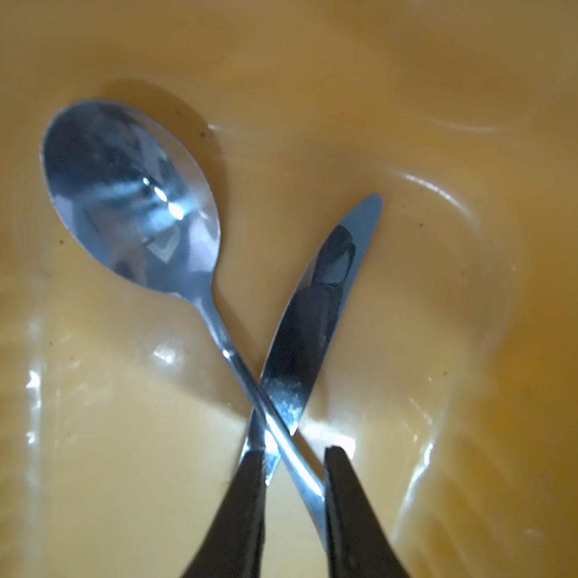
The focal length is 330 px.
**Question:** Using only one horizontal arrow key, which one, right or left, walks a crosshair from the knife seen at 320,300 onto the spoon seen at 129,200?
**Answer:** Left.

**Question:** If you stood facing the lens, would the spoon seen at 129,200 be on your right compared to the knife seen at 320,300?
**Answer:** Yes.

